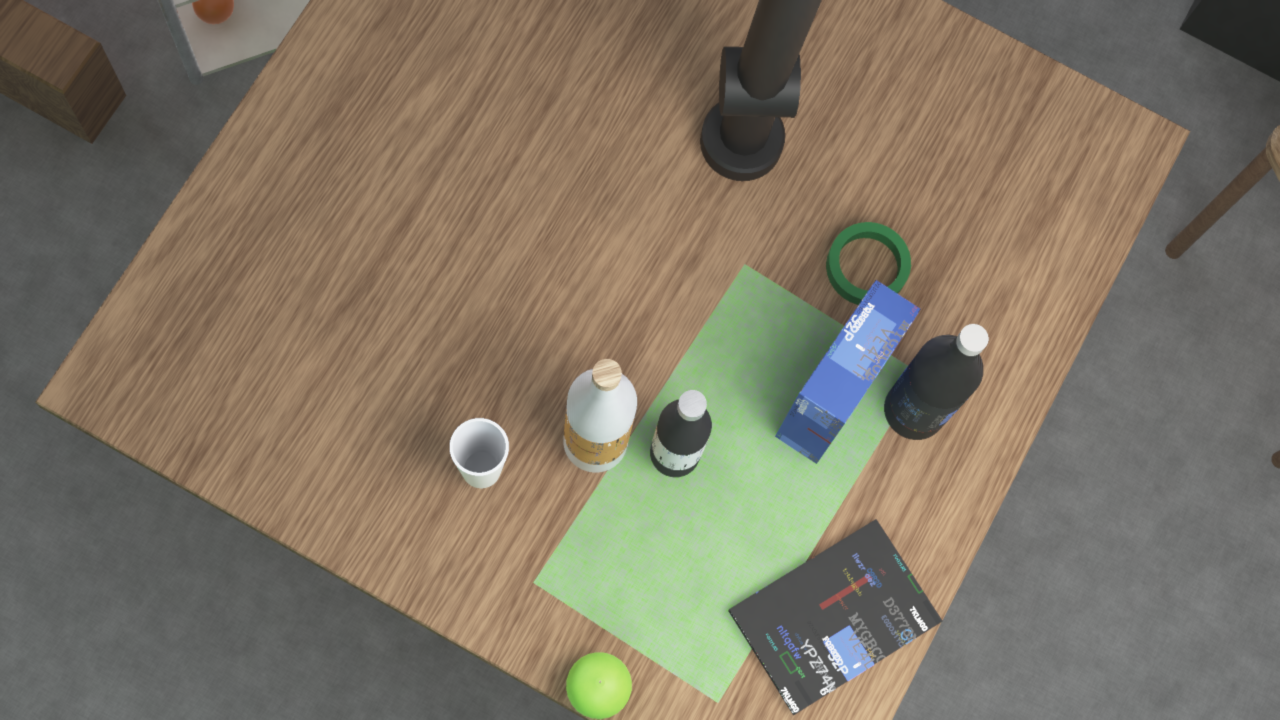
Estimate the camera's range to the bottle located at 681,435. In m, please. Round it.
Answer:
2.0 m
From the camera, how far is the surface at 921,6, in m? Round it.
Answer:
2.4 m
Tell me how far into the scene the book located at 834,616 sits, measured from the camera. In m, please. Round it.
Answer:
2.1 m
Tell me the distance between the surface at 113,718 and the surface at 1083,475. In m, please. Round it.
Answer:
1.5 m
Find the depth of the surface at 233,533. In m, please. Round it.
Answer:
2.8 m
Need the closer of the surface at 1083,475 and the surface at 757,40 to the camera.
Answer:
The surface at 757,40
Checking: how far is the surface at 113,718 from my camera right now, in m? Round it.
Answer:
2.7 m
